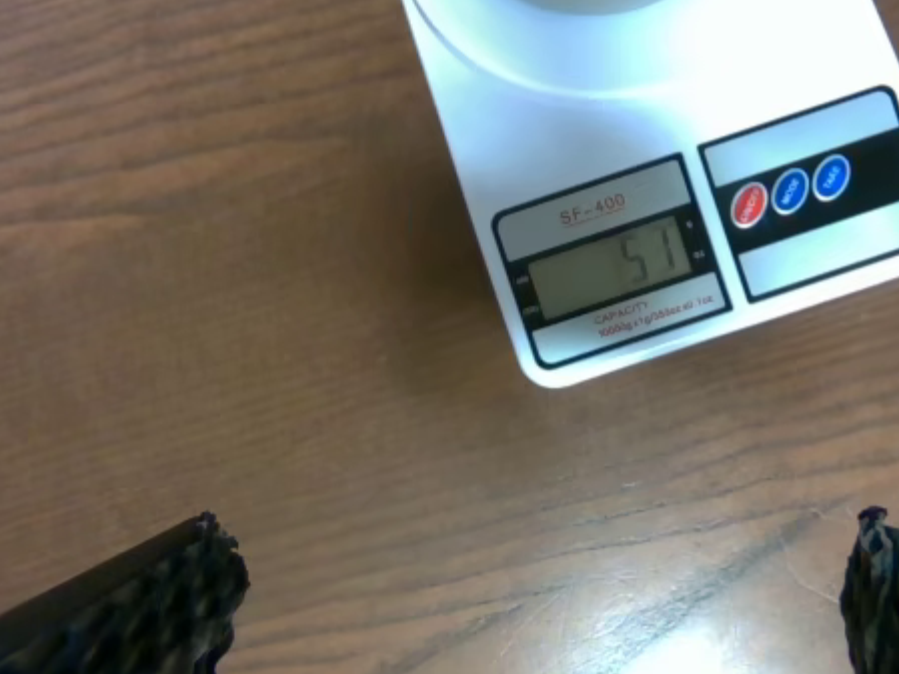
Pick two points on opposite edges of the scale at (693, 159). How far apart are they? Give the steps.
Actual span ≈ 15.0 cm
Edges: (463, 188), (889, 48)
Span in the image = √((889 - 463)² + (188 - 48)²) = 448 px
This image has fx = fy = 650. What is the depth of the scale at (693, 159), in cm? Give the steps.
Distance from the camera = focal length × actual span / span in the image = 650 × 15.0 / 448 = 21.8 cm
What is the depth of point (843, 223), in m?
0.216
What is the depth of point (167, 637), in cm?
8.4
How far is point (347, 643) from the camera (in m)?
0.228
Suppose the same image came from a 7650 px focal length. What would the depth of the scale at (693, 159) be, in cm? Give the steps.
Distance from the camera = focal length × actual span / span in the image = 7650 × 15.0 / 448 = 256.1 cm
